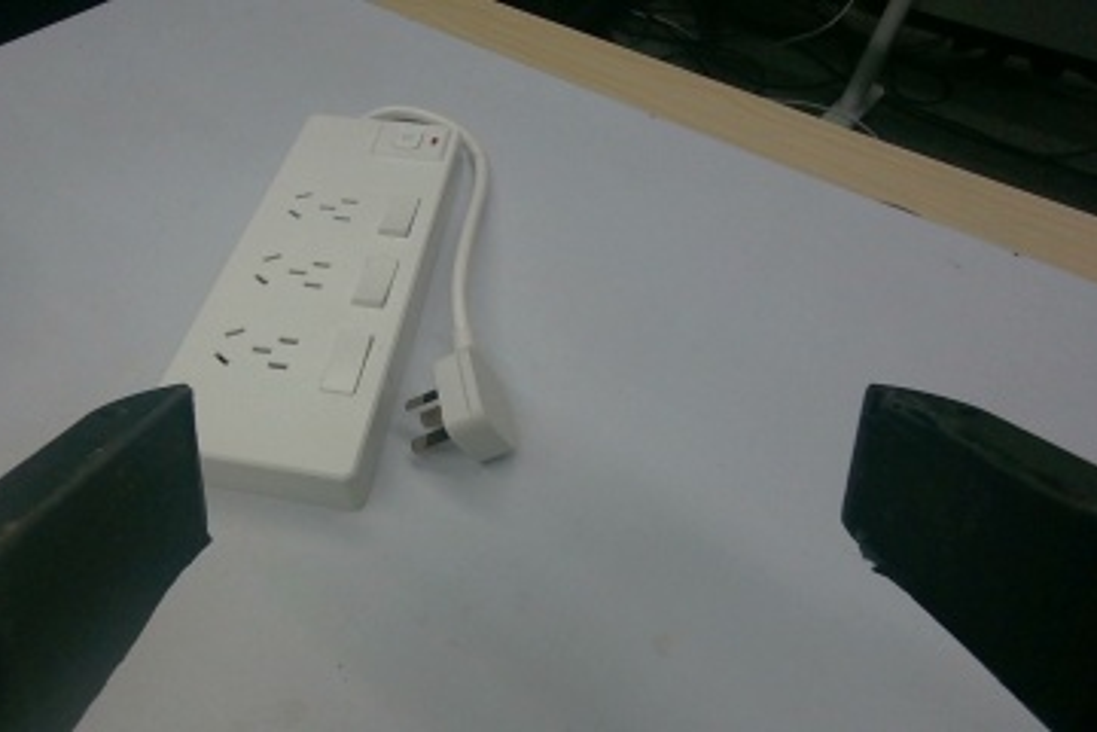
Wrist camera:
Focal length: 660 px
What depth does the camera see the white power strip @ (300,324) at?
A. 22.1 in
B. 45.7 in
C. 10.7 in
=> C. 10.7 in
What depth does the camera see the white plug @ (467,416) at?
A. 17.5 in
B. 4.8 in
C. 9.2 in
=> C. 9.2 in
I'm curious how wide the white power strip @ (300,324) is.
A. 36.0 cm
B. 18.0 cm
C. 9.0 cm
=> C. 9.0 cm
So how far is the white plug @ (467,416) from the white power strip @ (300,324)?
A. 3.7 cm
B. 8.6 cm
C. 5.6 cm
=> B. 8.6 cm
